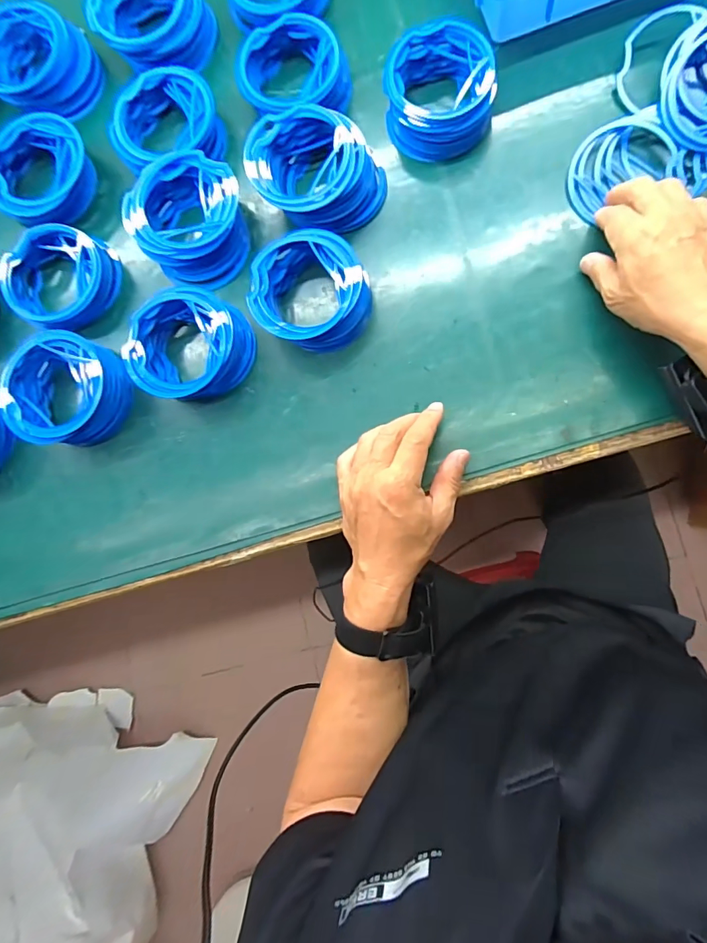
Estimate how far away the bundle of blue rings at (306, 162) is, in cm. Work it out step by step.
Edge pixels: (244, 169), (383, 170)
True size: about 12.9 cm
Size in the image = sqrt((383 - 244)^2 + (170 - 169)^2) = 139 px
Focal length: about 440 px
Distance from the camera = focal length * true size / size in the image = 440 * 12.9 / 139 = 40.8 cm
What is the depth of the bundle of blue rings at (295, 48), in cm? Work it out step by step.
Edge pixels: (235, 65), (348, 65)
True size: about 10.9 cm
Size in the image = 348 - 235 = 113 px
Distance from the camera = focal length * true size / size in the image = 440 * 10.9 / 113 = 42.4 cm
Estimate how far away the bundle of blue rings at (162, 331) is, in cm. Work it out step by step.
Edge pixels: (122, 347), (256, 347)
True size: about 12.3 cm
Size in the image = 256 - 122 = 134 px
Distance from the camera = focal length * true size / size in the image = 440 * 12.3 / 134 = 40.4 cm
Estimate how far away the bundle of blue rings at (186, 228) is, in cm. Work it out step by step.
Edge pixels: (194, 150), (194, 285)
True size: about 12.9 cm
Size in the image = 285 - 150 = 135 px
Distance from the camera = focal length * true size / size in the image = 440 * 12.9 / 135 = 42.0 cm
